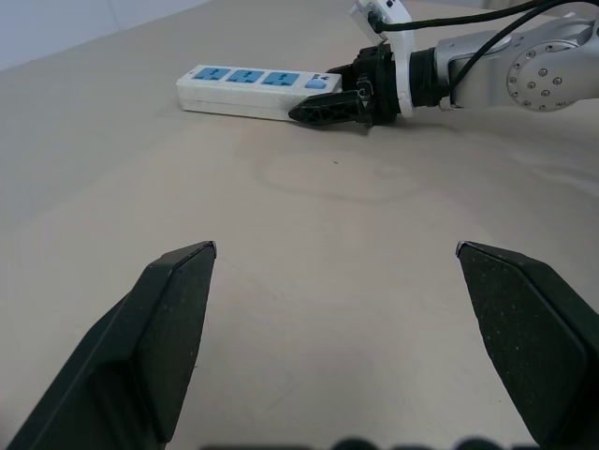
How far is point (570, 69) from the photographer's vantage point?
27.4cm

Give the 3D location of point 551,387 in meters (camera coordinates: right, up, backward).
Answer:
(0.045, -0.029, -0.065)

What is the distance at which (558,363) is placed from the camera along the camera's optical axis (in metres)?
0.064

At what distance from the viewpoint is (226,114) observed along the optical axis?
41.6cm

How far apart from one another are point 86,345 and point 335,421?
0.482 feet

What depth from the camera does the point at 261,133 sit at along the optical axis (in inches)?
15.07

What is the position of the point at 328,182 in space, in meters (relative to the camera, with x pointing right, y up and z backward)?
(0.025, 0.038, -0.318)

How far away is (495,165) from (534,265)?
11.39 inches

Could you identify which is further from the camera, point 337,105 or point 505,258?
point 337,105

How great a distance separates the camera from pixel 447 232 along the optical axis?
0.882 feet

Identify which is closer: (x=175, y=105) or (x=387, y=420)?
(x=387, y=420)

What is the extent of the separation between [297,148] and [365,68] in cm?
9.6

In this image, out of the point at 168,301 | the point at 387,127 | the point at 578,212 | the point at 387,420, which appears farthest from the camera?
the point at 387,127

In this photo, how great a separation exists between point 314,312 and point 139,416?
0.160 metres

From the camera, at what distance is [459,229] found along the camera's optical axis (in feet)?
0.889

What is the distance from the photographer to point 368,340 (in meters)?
0.205

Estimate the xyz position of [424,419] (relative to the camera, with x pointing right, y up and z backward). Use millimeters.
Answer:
(60, -92, -175)

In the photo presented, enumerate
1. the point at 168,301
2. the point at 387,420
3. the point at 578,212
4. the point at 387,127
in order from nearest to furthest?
the point at 168,301 → the point at 387,420 → the point at 578,212 → the point at 387,127

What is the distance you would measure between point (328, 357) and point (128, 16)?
73.2 centimetres

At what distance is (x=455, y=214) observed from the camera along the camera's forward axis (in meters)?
0.283

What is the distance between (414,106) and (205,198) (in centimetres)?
21.0

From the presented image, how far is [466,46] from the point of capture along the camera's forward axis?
0.305 m

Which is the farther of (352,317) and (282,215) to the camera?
(282,215)
